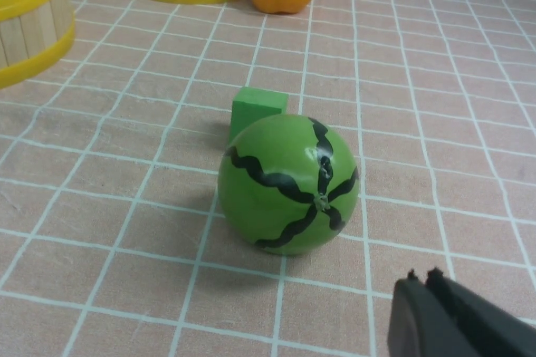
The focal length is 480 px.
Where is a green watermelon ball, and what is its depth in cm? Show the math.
Position in the image: (288, 169)
Edge pixels: (238, 134), (337, 233)
Size in pixels = √((337 − 238)² + (233 − 134)²) = 140 px
Physical size ≈ 7.3 cm
Depth = focal length × physical size / size in pixels = 480 × 7.3 / 140 = 25.0 cm
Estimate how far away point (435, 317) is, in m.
0.084
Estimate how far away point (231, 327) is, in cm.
24.5
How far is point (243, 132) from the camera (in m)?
0.257
